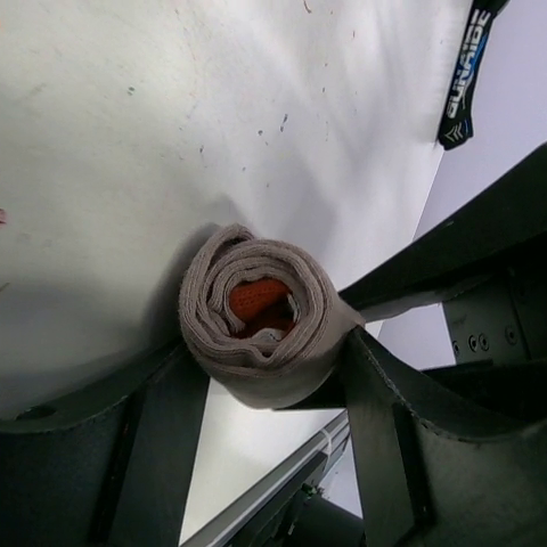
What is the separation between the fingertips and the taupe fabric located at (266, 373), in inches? 1.2
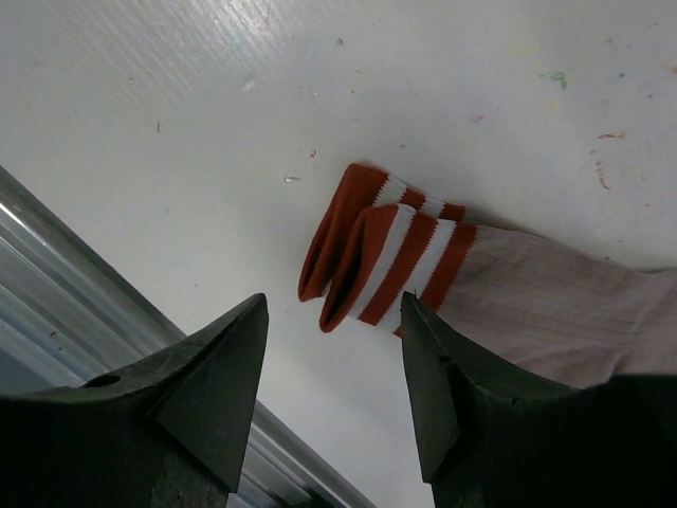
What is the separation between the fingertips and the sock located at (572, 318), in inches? 4.9
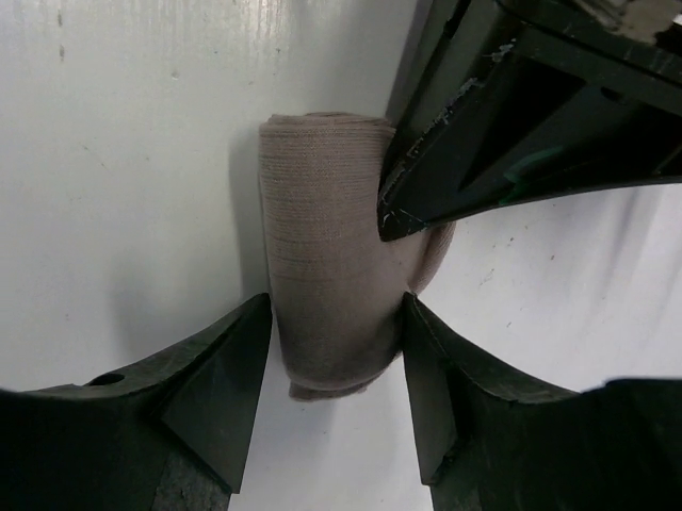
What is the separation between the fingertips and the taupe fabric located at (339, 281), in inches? 0.9
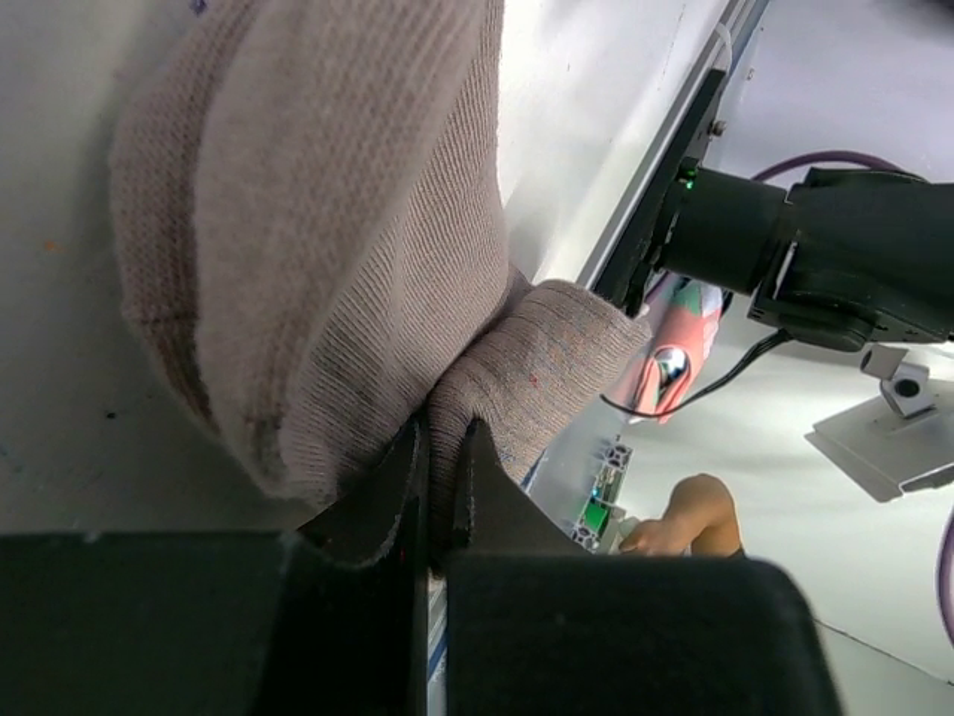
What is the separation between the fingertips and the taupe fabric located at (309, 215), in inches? 3.4
